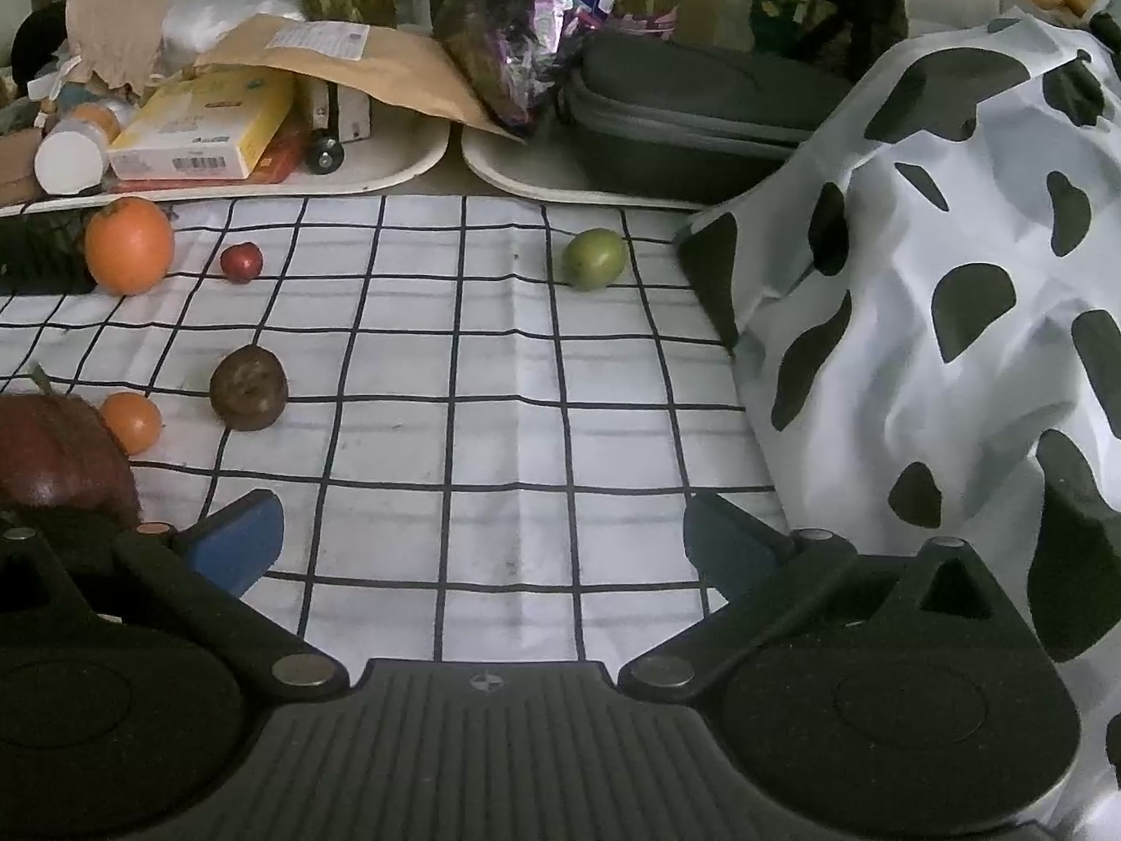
Q: If the robot was trying to centre the small red fruit at column 242, row 263, did its aim overshoot to the right?
A: Yes
Q: When passing the green fruit at column 594, row 260 over to the small red fruit at column 242, row 263, does the object travel rightward in the photo?
A: No
Q: Would the NumPy slice img[:, :img.shape[1] // 2] include the brown fruit at column 248, row 388?
A: Yes
Q: Once the picture is rotated 180 degrees, which would have the smaller top-origin y pixel value, the brown fruit at column 248, row 388 or the green fruit at column 594, row 260?
A: The brown fruit
Q: Someone told to hand over the right one of the brown fruit at column 248, row 388 and the green fruit at column 594, row 260, as seen in this photo, gives the brown fruit at column 248, row 388. Was that wrong?
A: Yes
